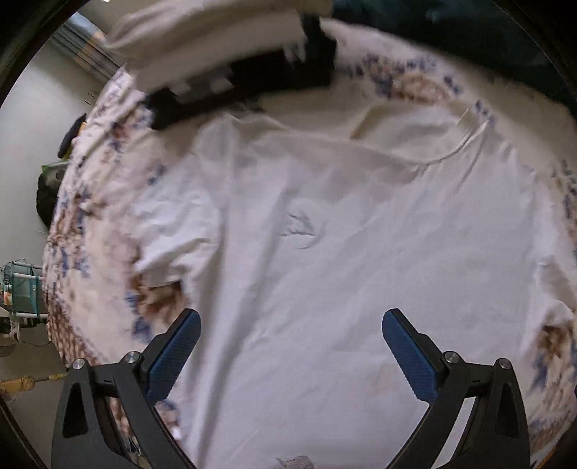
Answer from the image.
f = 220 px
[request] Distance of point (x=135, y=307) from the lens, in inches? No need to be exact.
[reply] 9 in
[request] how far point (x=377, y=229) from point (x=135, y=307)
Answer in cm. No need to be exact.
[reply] 30 cm
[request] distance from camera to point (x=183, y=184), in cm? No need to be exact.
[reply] 24 cm
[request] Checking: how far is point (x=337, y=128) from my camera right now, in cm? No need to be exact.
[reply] 20 cm
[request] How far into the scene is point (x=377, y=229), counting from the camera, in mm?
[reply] 182 mm
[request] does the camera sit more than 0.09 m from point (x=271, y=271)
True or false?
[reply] true
